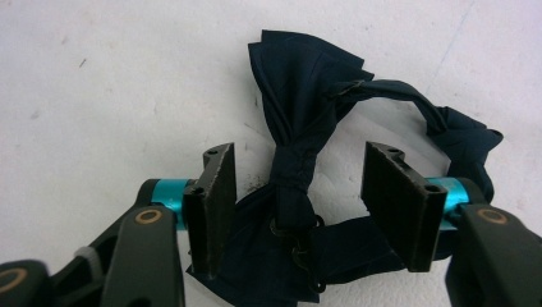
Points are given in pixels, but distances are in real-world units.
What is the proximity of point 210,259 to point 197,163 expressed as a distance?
0.061m

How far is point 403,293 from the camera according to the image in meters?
0.117

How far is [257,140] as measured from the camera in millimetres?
126

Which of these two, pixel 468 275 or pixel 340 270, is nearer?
pixel 468 275

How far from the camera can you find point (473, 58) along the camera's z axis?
0.128m

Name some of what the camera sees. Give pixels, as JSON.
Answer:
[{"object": "dark navy bow tie", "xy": [301, 82]}]

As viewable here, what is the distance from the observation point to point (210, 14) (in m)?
0.133

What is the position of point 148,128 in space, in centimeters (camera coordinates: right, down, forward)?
(-5.6, -1.1, 12.7)

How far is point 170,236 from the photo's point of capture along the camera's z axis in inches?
2.30

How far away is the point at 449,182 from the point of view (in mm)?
77

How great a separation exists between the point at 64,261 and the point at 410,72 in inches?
6.97

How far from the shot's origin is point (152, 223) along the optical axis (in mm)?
63

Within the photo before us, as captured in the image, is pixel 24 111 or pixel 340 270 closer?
pixel 340 270

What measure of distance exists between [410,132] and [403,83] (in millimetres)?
24

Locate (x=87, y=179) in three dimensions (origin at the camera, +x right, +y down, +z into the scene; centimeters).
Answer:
(-8.3, 1.2, 12.5)

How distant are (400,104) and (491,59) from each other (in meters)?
0.048

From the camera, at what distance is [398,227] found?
74 millimetres
